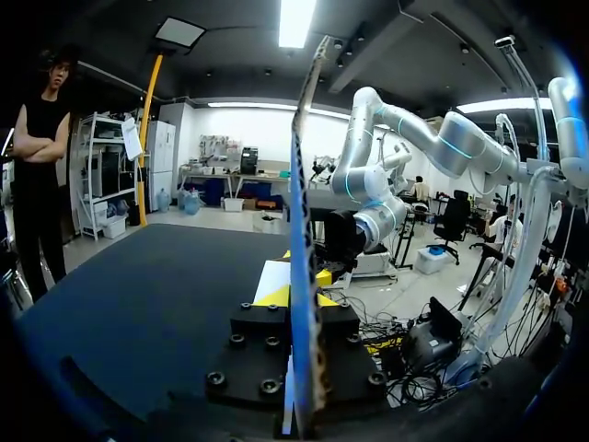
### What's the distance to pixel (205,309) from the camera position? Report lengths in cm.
About 30 centimeters from the camera.

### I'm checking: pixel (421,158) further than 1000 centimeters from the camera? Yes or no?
No

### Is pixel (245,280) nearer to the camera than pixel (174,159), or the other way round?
Looks like pixel (245,280).

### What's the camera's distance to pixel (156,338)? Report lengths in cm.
It's roughly 20 centimeters from the lens.

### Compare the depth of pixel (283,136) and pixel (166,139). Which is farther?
I think pixel (283,136).

